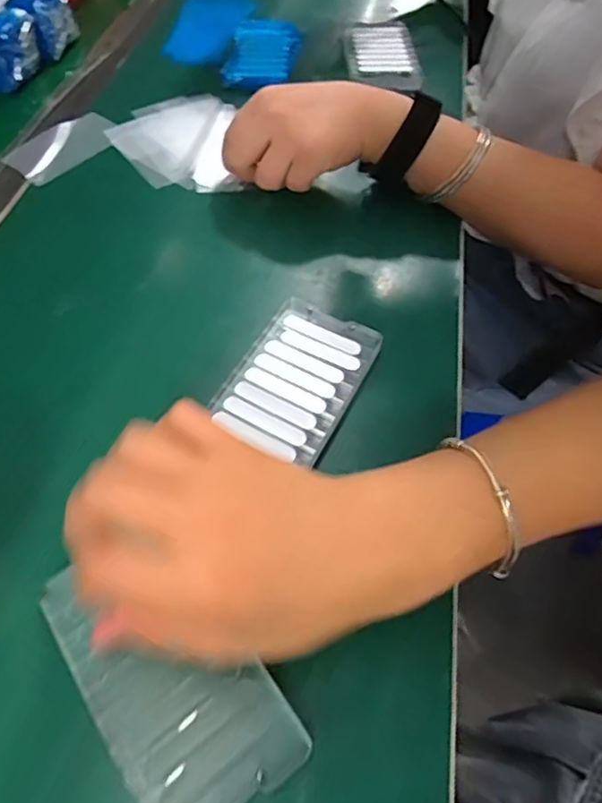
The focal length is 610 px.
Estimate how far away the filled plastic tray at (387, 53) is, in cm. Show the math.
Edge pixels: (344, 57), (417, 57)
Real size: about 7.5 cm
Apparent size = 417 - 344 = 73 px
Distance from the camera = focal length * real size / apparent size = 610 * 7.5 / 73 = 62.7 cm
